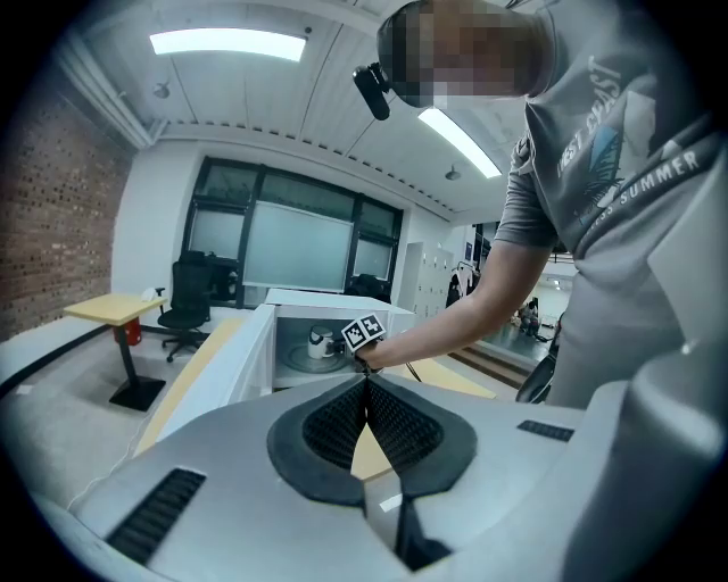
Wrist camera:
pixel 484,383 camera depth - 188 cm
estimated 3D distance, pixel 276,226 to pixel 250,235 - 43 cm
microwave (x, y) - 330,314
